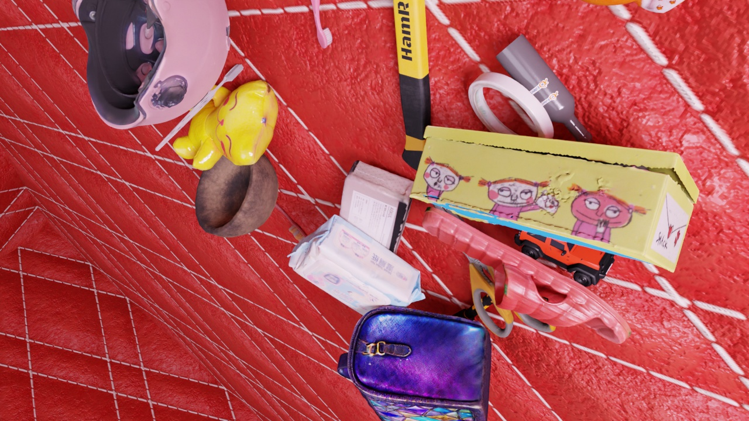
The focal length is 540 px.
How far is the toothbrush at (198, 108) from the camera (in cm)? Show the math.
Edge pixels: (155, 150), (242, 64)
True span parallel to the image plane ≈ 17.2 cm
Span in the image = √((242 - 155)² + (150 - 64)²) = 122 px
Distance = focal length · true span / span in the image = 540 · 17.2 / 122 = 76.1 cm
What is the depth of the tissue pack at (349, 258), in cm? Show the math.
Edge pixels: (305, 237), (408, 305)
True span parallel to the image plane ≈ 17.6 cm
Span in the image = √((408 - 305)² + (305 - 237)²) = 123 px
Distance = focal length · true span / span in the image = 540 · 17.6 / 123 = 77.3 cm
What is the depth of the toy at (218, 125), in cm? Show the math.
Edge pixels: (175, 140), (271, 139)
True span parallel to the image plane ≈ 14.7 cm
Span in the image = √((271 - 175)² + (140 - 139)²) = 96 px
Distance = focal length · true span / span in the image = 540 · 14.7 / 96 = 82.7 cm
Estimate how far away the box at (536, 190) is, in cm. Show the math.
Edge pixels: (423, 147), (691, 216)
True span parallel to the image plane ≈ 25.1 cm
Span in the image = √((691 - 423)² + (216 - 147)²) = 277 px
Distance = focal length · true span / span in the image = 540 · 25.1 / 277 = 48.9 cm
